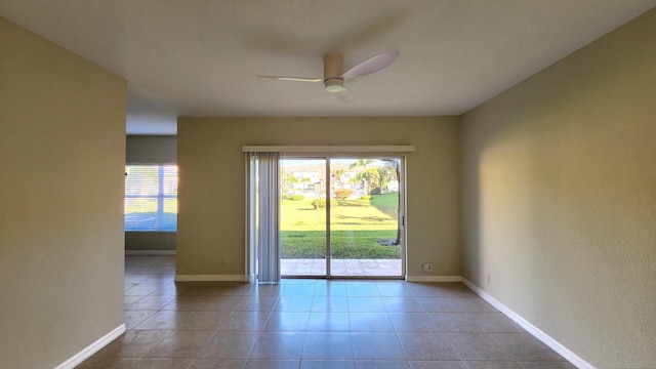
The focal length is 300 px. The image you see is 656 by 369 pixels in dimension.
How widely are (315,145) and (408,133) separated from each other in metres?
1.42

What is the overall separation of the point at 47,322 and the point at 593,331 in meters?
4.03

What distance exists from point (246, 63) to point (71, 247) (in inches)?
81.6

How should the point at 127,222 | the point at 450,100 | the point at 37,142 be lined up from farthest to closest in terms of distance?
the point at 127,222 → the point at 450,100 → the point at 37,142

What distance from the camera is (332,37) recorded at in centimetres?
214

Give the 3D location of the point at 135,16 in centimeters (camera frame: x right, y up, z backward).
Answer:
(-122, 106, -190)

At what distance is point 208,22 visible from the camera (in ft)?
6.39

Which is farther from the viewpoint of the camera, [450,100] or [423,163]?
[423,163]

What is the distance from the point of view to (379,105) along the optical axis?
12.8 feet

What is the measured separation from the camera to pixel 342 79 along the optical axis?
236cm

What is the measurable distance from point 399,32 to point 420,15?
0.69 feet

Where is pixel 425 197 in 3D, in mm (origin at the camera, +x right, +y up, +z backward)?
(1480, -194, -4531)

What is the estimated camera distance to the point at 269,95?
3494 mm

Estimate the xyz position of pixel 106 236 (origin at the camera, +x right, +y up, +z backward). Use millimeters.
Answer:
(-2041, -476, -2756)

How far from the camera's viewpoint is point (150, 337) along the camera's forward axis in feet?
9.37

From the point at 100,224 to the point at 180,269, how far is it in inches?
80.2

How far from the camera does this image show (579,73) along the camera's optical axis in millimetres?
2336

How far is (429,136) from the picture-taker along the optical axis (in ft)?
14.9

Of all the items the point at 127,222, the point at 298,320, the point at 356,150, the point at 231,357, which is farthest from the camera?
the point at 127,222

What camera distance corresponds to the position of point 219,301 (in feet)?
12.2

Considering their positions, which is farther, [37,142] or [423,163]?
[423,163]

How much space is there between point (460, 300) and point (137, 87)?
14.8 ft

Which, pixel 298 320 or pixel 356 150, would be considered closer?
pixel 298 320
